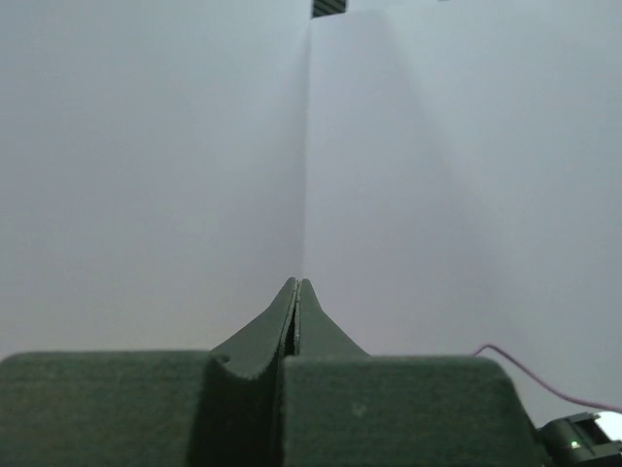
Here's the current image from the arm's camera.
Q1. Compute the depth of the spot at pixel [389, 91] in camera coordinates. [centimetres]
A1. 93.6 centimetres

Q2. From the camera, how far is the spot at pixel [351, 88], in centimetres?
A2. 98.0 centimetres

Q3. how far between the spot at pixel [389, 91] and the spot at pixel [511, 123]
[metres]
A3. 0.295 metres

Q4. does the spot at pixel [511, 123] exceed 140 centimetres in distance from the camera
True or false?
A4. false

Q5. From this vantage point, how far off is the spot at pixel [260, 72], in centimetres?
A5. 87.7 centimetres

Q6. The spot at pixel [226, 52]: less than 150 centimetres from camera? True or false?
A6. true

